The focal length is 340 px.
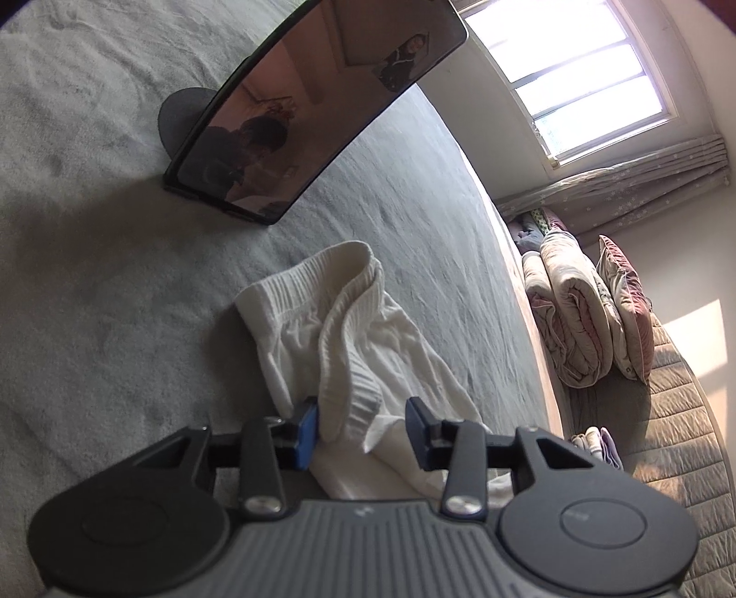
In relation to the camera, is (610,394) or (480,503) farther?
(610,394)

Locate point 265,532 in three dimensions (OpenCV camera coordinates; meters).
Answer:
(-0.017, 0.038, 0.052)

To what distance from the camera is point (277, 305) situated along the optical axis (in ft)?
0.509

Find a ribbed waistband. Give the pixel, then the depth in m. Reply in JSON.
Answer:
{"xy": [341, 331], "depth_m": 0.174}

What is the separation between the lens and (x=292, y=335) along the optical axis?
0.157 m

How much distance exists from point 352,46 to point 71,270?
0.153 meters

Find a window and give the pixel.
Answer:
[575, 78]

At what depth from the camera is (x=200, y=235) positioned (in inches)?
5.87

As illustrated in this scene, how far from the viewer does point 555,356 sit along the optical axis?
1.193 meters

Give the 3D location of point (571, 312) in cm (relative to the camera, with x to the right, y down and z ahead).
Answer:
(77.0, -4.3, 110.5)

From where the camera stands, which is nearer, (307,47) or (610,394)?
(307,47)

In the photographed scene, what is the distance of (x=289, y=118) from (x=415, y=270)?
8.97 inches

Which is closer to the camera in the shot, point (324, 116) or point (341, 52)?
point (341, 52)

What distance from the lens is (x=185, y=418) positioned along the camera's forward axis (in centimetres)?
11.3

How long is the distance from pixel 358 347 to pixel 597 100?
300.7 centimetres

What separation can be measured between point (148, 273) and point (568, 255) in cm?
144.9

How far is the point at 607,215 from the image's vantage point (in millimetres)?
2097

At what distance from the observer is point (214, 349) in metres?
0.136

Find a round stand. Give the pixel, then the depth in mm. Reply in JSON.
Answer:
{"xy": [181, 121], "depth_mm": 156}

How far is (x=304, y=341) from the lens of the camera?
0.526 feet

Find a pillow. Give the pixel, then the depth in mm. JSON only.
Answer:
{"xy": [626, 313], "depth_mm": 1052}
